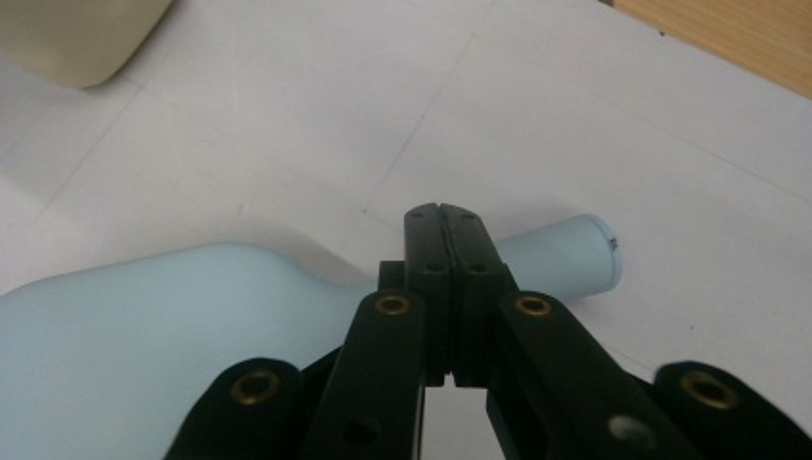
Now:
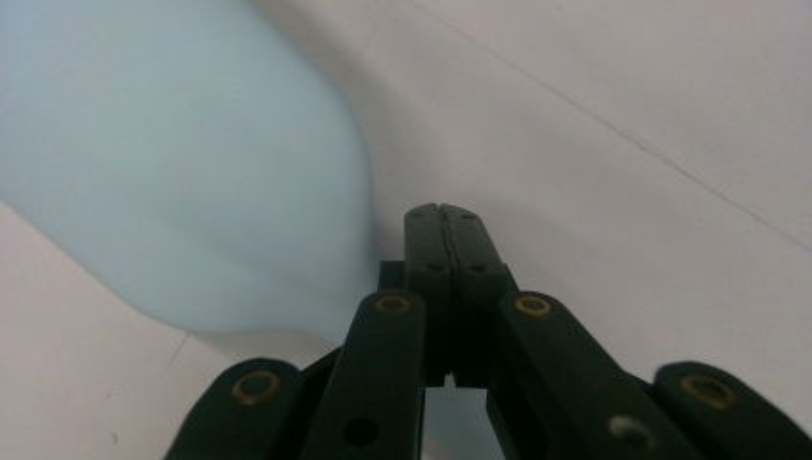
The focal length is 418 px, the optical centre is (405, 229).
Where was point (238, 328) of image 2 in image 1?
out of view
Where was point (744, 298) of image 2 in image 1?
hidden
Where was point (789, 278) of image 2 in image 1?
hidden
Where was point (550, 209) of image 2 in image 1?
hidden
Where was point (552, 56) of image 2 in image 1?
hidden
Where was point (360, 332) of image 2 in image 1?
on the gripper
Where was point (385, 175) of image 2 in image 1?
hidden
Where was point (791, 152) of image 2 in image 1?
[672, 314]
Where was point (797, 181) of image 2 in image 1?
[681, 337]
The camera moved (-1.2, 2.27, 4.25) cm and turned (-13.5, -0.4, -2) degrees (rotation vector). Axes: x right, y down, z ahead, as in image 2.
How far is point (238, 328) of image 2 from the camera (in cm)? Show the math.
Same point in image 1: out of view, so can't triangulate
Depth ≈ 11.3 cm
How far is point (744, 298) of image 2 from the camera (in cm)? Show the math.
Same point in image 1: hidden, so can't triangulate
Depth ≈ 13.2 cm
